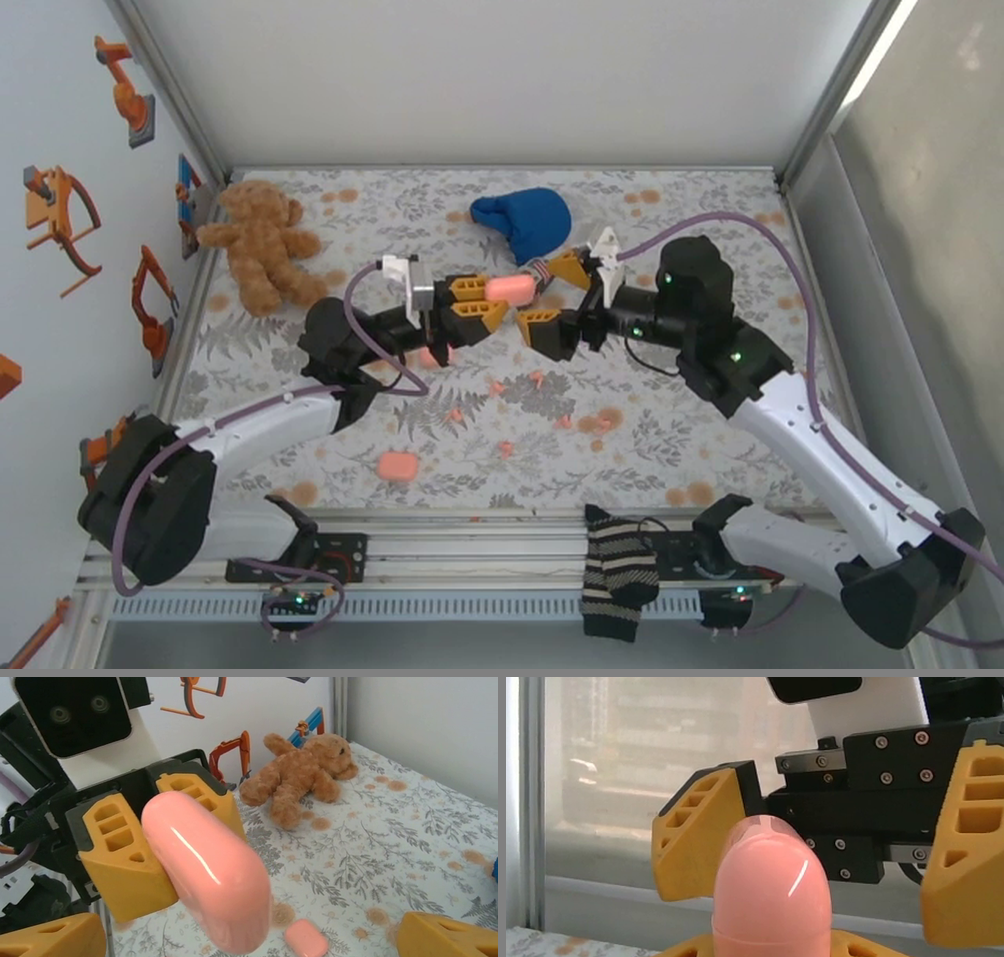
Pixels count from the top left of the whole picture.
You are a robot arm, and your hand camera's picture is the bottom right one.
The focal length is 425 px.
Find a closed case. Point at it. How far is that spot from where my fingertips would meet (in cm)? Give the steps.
Where the fingertips would meet: pixel (773, 956), depth ~ 9.3 cm
Closed case: pixel (772, 933), depth ~ 6.7 cm
Ahead = object depth - fingertip depth = 6.7 - 9.3 = -2.6 cm
Right of the fingertips ~ -0.1 cm
Down from the fingertips ~ -1.4 cm
Straight-line distance = sqrt(ahead**2 + right**2 + down**2) = sqrt((-2.6)**2 + (-0.1)**2 + (-1.4)**2) = 3.0 cm
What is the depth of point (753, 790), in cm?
20.0
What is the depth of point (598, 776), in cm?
80.8
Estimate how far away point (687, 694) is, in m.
0.766
